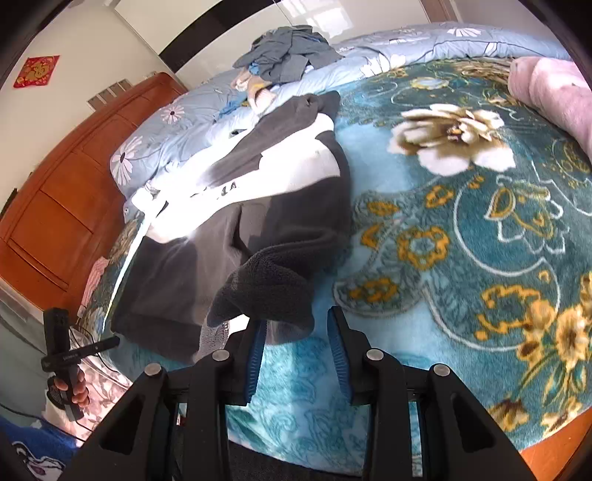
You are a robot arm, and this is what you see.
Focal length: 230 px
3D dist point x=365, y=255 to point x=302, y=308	7 cm
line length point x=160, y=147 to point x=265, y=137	64 cm
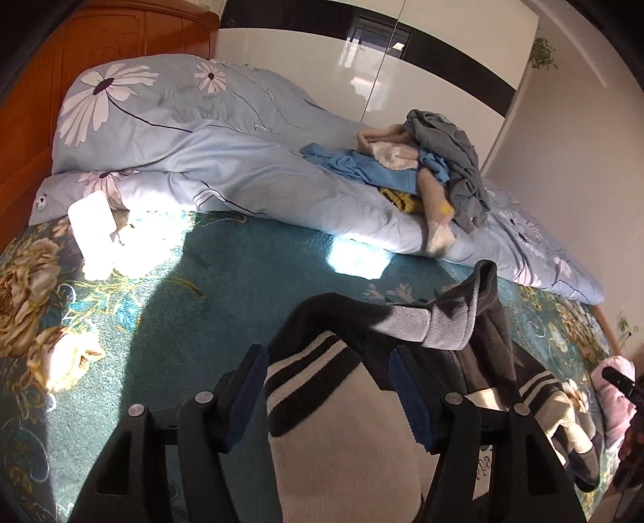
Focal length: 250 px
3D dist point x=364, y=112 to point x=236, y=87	107 cm
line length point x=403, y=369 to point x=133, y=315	27 cm
